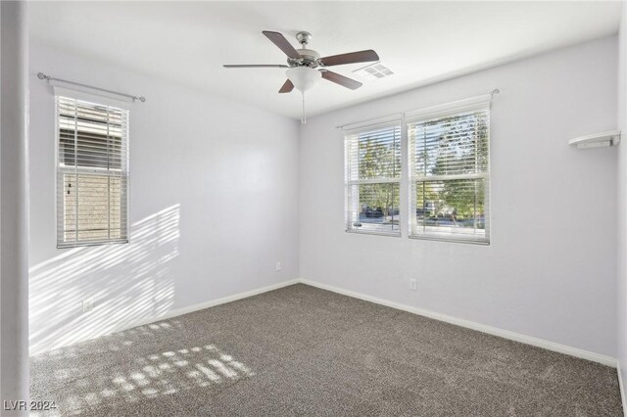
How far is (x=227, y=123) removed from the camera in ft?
13.6

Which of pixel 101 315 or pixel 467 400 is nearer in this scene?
pixel 467 400

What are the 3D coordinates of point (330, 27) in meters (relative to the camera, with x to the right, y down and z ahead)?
(0.13, -1.41, 2.45)

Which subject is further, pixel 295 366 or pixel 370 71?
pixel 370 71

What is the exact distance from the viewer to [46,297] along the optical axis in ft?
9.09

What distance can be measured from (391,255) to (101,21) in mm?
3660

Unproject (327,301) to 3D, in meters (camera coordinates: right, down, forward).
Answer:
(0.19, 1.23, 4.19)

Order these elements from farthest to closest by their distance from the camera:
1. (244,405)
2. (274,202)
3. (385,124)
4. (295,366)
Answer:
(274,202)
(385,124)
(295,366)
(244,405)

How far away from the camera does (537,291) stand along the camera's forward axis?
2.89 m

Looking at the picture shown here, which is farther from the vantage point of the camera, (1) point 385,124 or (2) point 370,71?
(1) point 385,124

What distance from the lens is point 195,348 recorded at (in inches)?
111

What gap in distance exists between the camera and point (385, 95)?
3.98 metres

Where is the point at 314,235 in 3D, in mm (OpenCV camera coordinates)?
(23, 422, 4926)

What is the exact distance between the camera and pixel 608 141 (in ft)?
7.98

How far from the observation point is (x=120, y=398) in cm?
211

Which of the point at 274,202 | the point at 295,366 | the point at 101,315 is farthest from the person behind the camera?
the point at 274,202

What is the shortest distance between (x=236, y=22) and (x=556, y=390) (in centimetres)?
354

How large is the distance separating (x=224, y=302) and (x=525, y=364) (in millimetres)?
3249

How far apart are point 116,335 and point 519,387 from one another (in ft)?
11.6

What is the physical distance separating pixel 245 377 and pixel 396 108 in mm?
3344

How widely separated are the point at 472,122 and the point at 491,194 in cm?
78

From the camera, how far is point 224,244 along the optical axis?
414 cm

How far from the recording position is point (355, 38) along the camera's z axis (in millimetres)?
2613
